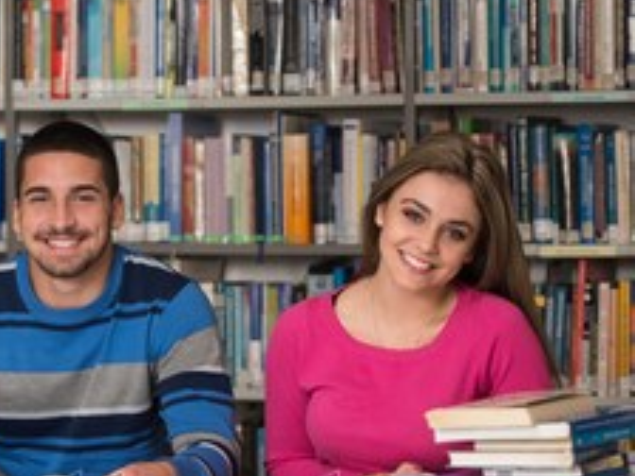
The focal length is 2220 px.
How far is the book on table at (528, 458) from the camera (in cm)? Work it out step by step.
Opposite edges: (448, 457), (626, 454)
Real span ≈ 20.6 cm
Span in pixels = √((626 − 448)² + (457 − 454)²) = 178 px
Distance from the camera = focal length × real span ÷ span in pixels = 2220 × 20.6 ÷ 178 = 256.9 cm
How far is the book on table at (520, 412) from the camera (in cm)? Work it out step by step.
Opposite edges: (427, 423), (595, 402)
Real span ≈ 19.9 cm
Span in pixels = √((595 − 427)² + (423 − 402)²) = 169 px
Distance from the camera = focal length × real span ÷ span in pixels = 2220 × 19.9 ÷ 169 = 261.4 cm
